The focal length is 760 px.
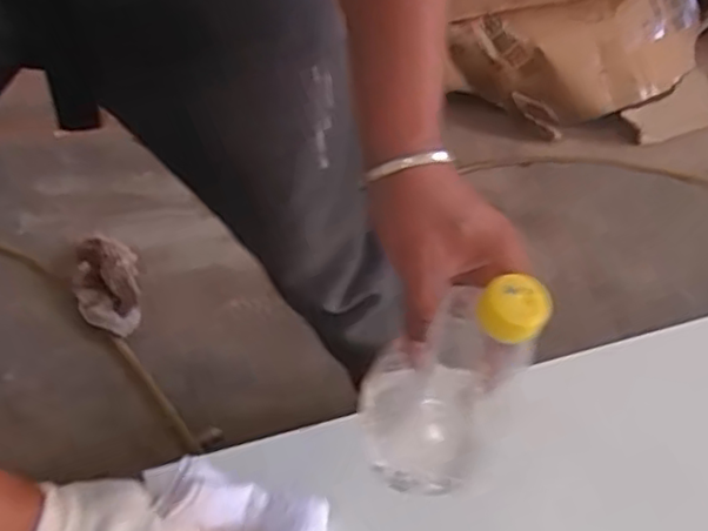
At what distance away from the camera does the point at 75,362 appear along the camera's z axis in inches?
43.92

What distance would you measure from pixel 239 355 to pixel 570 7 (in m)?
1.15

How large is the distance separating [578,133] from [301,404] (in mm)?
963

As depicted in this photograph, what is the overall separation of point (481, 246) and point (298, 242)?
9.21 inches

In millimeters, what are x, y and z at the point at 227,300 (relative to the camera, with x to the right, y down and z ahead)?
(-189, 52, 1134)

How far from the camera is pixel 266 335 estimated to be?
3.518 feet

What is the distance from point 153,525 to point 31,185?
1.06 metres

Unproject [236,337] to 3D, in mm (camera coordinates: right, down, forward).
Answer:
(-167, 104, 1086)

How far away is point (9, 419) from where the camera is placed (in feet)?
3.32

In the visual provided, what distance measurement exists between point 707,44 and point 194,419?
182.0 cm

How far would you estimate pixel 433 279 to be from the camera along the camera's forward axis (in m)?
0.43

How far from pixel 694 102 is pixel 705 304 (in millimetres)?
678

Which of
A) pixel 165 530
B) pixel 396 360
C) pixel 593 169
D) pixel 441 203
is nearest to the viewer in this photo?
pixel 441 203

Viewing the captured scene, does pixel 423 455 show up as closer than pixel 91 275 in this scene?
Yes

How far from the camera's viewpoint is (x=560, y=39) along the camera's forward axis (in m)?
1.70

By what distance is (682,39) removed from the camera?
5.639 ft

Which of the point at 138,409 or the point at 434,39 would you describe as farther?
the point at 138,409

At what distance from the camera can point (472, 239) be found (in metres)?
0.43

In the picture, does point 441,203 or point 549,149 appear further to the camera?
point 549,149

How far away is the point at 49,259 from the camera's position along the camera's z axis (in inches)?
55.15

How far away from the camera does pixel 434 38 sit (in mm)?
447

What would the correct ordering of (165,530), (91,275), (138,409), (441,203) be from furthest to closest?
(91,275), (138,409), (165,530), (441,203)

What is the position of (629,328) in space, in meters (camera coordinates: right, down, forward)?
(0.445, 0.102, 1.226)
